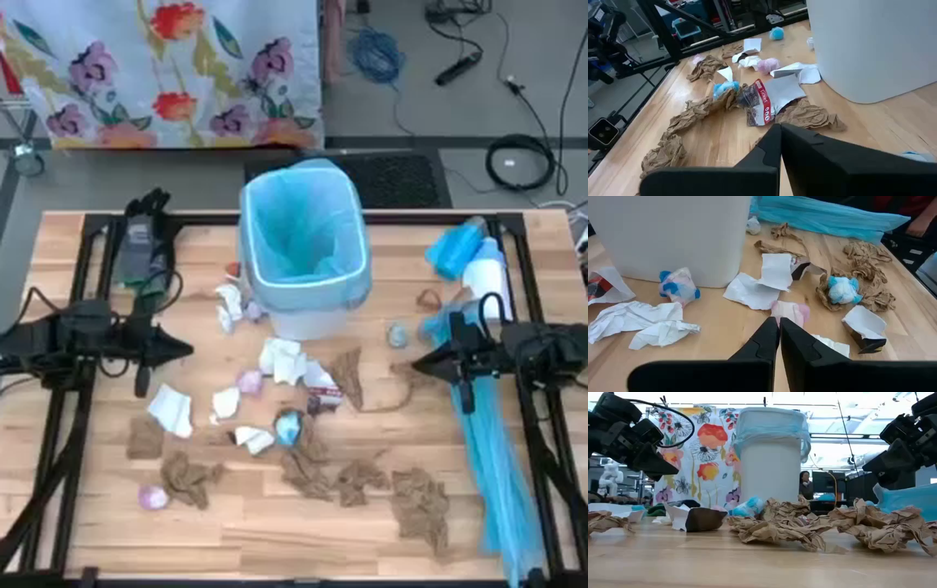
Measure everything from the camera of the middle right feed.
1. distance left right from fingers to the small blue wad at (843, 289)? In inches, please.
right: 4.6
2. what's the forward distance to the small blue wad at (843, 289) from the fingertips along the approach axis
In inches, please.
6.9
